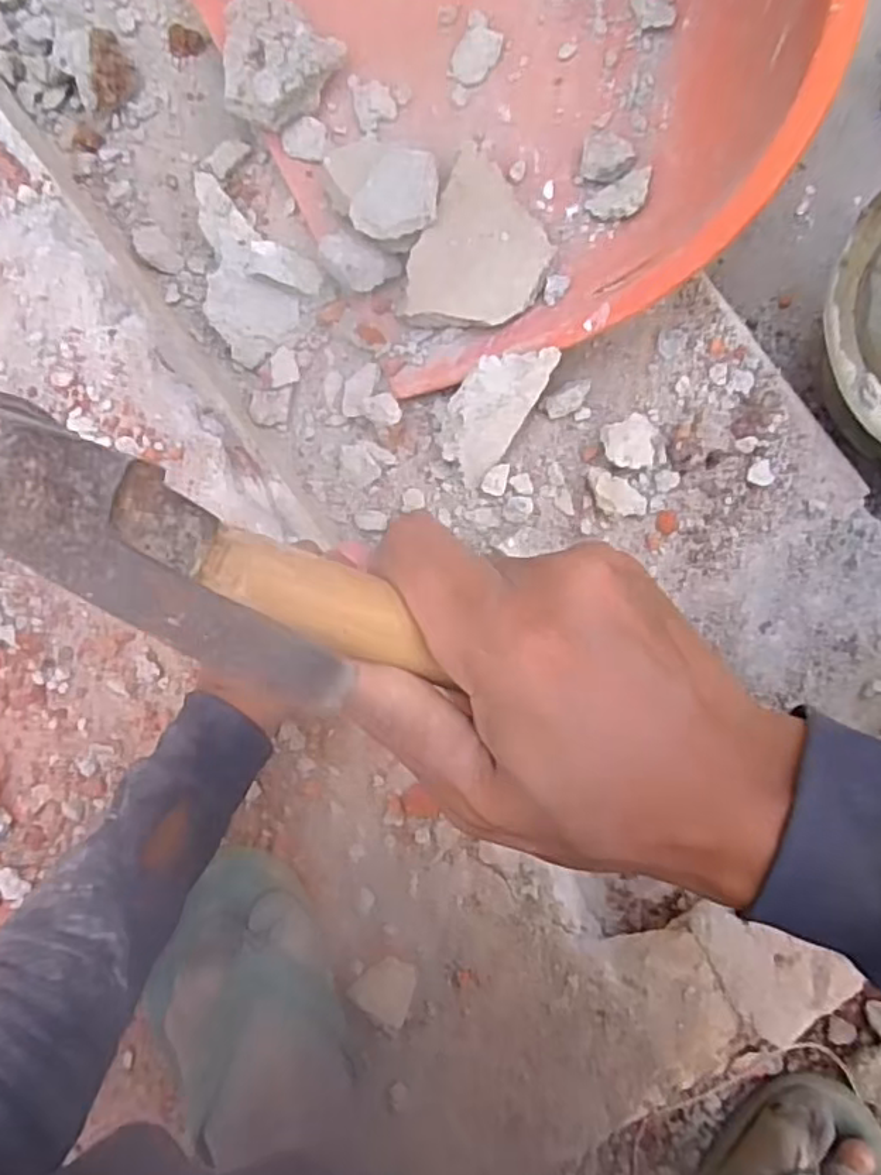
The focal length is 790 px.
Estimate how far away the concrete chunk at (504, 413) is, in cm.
61.2
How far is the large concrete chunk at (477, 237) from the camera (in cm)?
60.6
